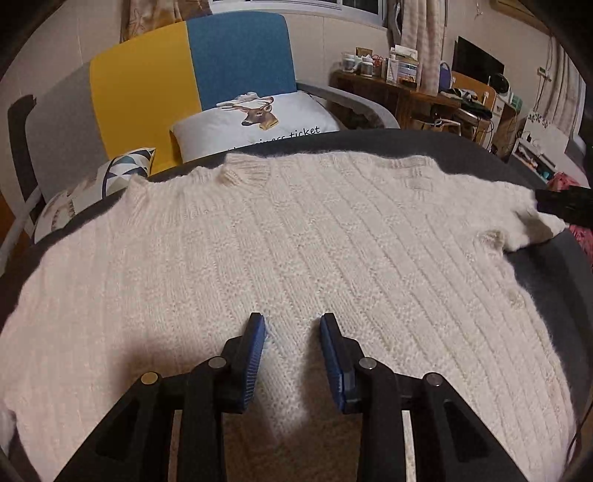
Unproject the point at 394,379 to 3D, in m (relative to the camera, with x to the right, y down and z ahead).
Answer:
(0.035, 0.041, 0.064)

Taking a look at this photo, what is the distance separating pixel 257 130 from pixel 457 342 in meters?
0.630

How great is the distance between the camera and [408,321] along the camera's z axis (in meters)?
0.114

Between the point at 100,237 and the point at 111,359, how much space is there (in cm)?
12.3

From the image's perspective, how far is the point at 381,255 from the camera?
0.144 m

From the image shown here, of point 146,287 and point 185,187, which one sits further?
point 185,187

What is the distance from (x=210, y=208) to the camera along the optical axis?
0.579 ft

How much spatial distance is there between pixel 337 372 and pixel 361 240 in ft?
0.330

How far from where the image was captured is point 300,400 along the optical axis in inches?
3.61

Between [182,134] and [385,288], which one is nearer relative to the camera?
[385,288]

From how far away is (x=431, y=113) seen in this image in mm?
861

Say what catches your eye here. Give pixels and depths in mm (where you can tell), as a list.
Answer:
- dark grey table (549,282)
- big cream knitted sweater (297,237): 155 mm
- sofa (193,78): 533 mm

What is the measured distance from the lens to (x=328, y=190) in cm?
18.9

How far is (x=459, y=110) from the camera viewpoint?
88.2 centimetres

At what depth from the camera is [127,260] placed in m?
0.144

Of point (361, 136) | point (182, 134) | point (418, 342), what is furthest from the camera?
point (182, 134)

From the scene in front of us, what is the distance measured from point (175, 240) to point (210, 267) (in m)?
0.044

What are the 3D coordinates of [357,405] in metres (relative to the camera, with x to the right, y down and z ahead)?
(0.022, 0.049, 0.063)
